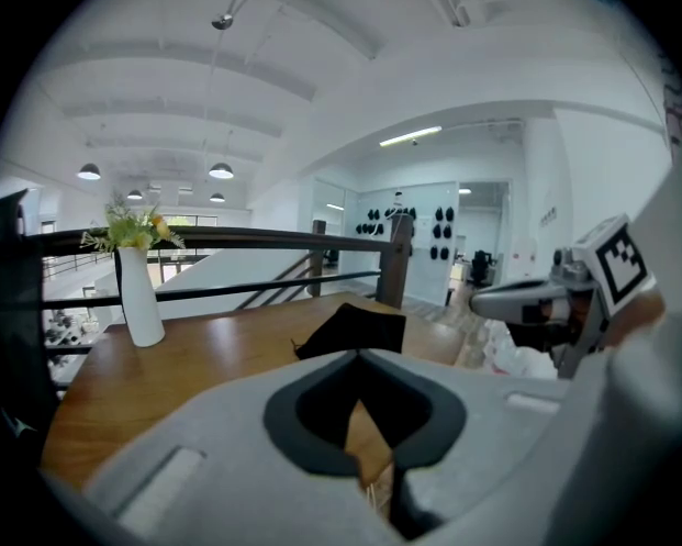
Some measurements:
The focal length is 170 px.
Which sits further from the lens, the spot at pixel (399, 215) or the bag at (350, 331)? the spot at pixel (399, 215)
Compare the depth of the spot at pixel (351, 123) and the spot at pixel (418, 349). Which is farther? the spot at pixel (351, 123)
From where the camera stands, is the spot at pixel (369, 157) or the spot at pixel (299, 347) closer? the spot at pixel (299, 347)
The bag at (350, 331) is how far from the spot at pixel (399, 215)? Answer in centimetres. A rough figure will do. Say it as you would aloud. one hundred twenty-three centimetres
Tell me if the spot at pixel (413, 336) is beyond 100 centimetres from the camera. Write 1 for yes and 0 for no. 0
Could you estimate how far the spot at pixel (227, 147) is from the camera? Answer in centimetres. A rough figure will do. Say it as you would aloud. three hundred twenty-five centimetres
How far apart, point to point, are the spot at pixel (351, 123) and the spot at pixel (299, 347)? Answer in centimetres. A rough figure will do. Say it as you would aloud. two hundred forty-three centimetres
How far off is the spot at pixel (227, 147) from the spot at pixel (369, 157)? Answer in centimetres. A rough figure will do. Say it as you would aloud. three hundred seventy-four centimetres
